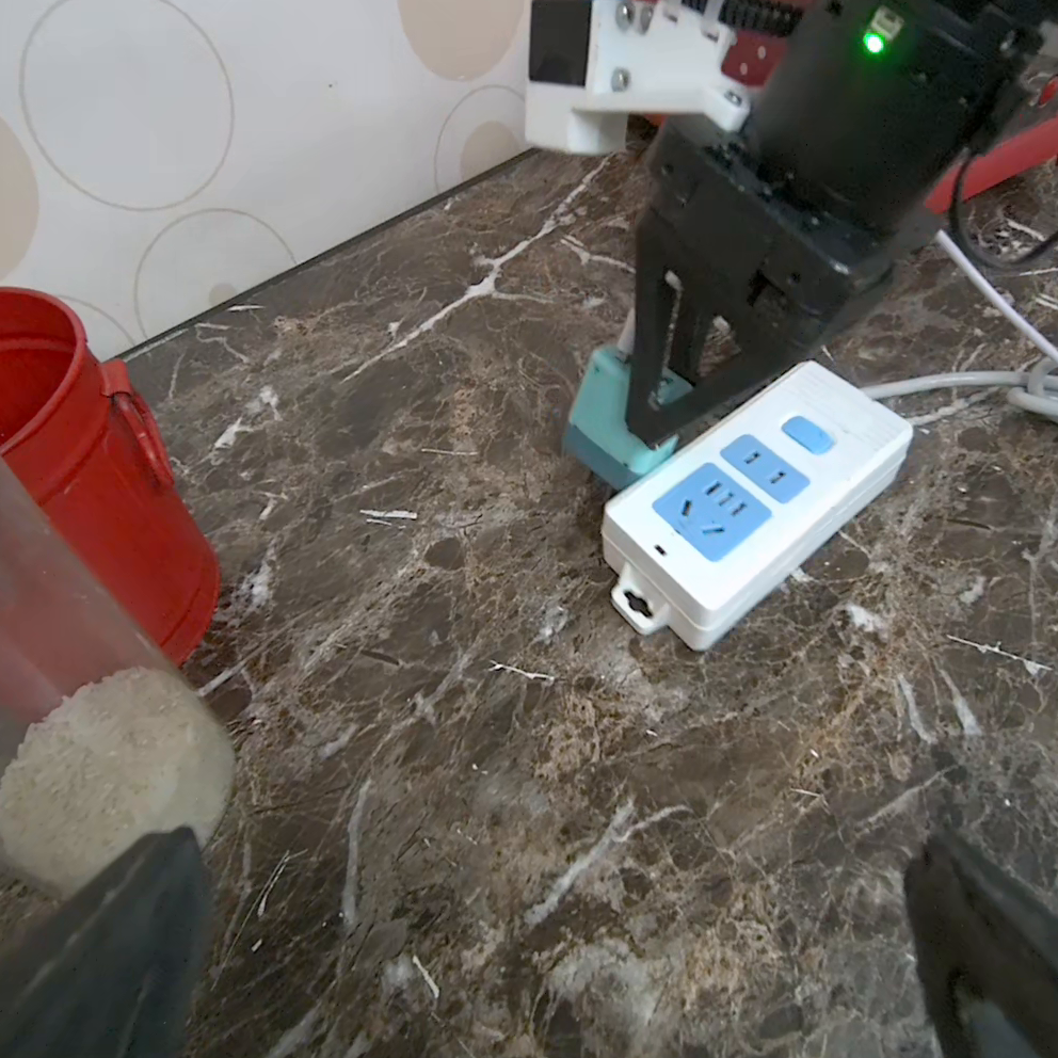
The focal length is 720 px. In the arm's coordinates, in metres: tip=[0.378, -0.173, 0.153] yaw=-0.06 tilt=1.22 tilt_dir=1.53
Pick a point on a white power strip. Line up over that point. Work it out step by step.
White power strip: at (762, 487)
Where the gripper would land: (585, 1032)
Error right in the picture: about 0.073 m
Error up in the picture: about 0.150 m
Picture right, in the arm's axes = (cos(yaw), sin(yaw)) = (cos(-0.06), sin(-0.06)) = (0.998, -0.060)
Picture up, in the arm's axes = (-sin(yaw), cos(yaw)) = (0.060, 0.998)
Move = error right * picture right + error up * picture up = 0.073 * (0.998, -0.060) + 0.150 * (0.060, 0.998) = (0.082, 0.145) m
Target = tip + move = (0.378, -0.173) + (0.082, 0.145) = (0.460, -0.028) m
Distance to move = sqrt(0.082^2 + 0.145^2) = 0.167 m
Lined up already (within 0.02 m)? 0.167 >= 0.02, so no
